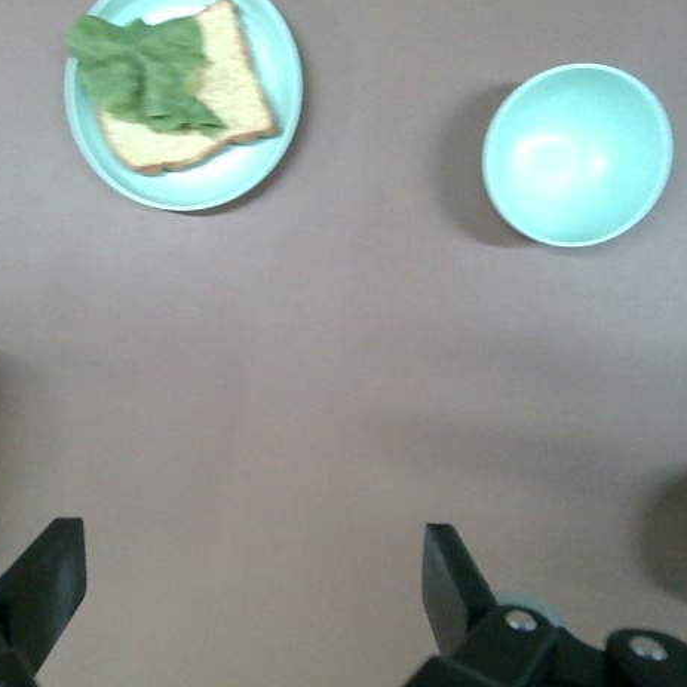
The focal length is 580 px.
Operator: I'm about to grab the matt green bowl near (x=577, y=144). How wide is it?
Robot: about 13.8cm
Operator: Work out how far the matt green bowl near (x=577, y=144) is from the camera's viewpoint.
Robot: about 47.2cm
